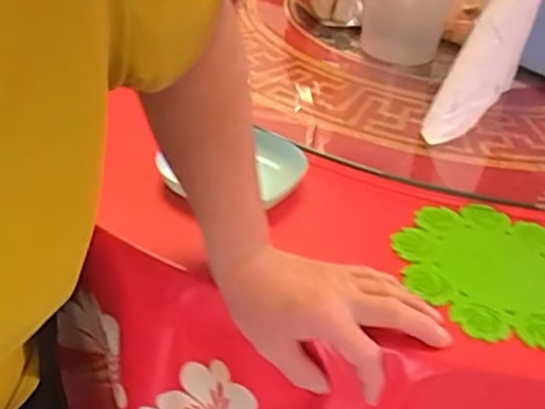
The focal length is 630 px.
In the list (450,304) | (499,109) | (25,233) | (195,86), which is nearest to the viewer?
(25,233)

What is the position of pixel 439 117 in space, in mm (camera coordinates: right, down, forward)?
(186, -97, 694)

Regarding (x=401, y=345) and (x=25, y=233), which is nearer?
(x=25, y=233)

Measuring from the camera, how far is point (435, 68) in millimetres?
868

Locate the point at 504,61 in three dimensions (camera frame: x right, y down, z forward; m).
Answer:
(0.268, -0.165, 0.718)

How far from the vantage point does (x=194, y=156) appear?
453 millimetres

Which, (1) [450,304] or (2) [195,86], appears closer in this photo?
(2) [195,86]

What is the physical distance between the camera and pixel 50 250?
256mm

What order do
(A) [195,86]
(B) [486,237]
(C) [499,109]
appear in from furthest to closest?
(C) [499,109]
(B) [486,237]
(A) [195,86]

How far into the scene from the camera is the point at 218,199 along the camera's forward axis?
455 millimetres

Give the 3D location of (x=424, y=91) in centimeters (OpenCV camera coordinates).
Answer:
(20.2, -15.1, 82.9)

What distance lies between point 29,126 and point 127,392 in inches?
15.08

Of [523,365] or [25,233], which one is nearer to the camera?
[25,233]

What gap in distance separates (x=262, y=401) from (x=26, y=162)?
1.131 feet

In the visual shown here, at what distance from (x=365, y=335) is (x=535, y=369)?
125 mm

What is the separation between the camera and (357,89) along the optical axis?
786 mm

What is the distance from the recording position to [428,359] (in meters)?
0.452

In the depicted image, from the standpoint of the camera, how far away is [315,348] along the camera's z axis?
1.519 feet

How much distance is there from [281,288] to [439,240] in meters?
0.183

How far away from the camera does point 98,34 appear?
27.0 cm

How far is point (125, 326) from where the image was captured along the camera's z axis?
55.0 centimetres

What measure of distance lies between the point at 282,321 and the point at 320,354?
4.7 cm

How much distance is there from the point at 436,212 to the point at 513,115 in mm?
276
